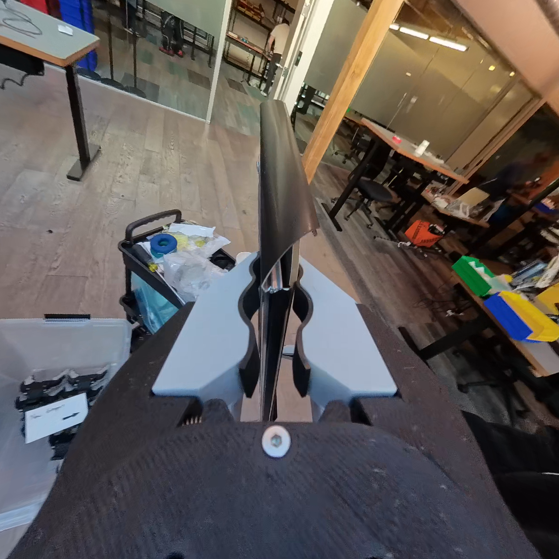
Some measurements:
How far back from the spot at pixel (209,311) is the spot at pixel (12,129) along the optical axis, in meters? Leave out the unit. 1.73
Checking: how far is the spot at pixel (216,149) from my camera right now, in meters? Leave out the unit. 3.03
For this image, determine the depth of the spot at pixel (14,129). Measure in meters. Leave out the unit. 1.83
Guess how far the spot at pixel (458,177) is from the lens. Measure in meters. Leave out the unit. 2.59
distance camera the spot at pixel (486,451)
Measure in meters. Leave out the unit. 0.34
